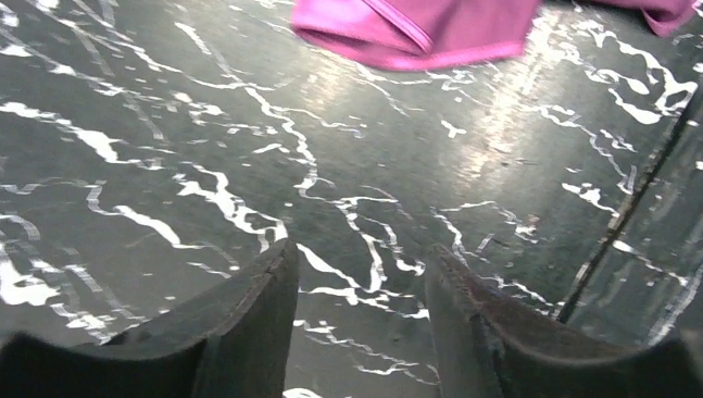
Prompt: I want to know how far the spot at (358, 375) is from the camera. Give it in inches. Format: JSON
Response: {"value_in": 13.8}

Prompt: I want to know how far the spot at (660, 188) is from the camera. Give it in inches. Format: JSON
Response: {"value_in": 12.5}

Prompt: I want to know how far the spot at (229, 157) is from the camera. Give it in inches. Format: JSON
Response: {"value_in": 12.9}

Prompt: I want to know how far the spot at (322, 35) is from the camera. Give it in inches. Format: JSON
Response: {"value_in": 12.2}

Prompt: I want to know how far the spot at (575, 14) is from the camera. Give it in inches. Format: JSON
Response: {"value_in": 11.9}

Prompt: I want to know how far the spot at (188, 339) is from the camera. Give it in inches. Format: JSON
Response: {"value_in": 2.9}

